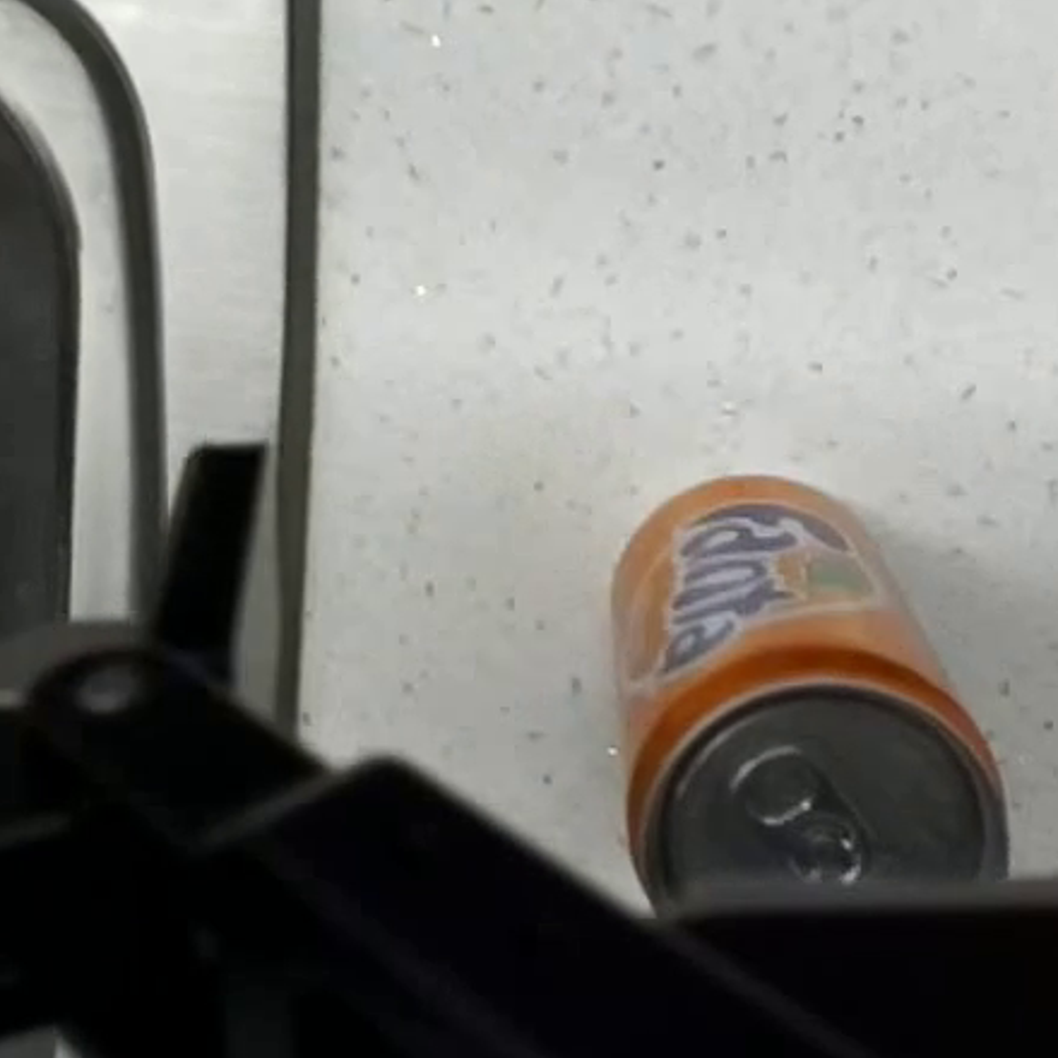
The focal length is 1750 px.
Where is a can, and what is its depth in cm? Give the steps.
Pixel: (811, 763)
Edge pixels: (620, 698), (941, 670)
Apparent size = √((941 − 620)² + (698 − 670)²) = 322 px
True size ≈ 5.2 cm
Depth = focal length × true size / apparent size = 1750 × 5.2 / 322 = 28.3 cm
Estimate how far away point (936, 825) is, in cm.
25.6
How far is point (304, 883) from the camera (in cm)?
8.8
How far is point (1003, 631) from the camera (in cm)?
35.8
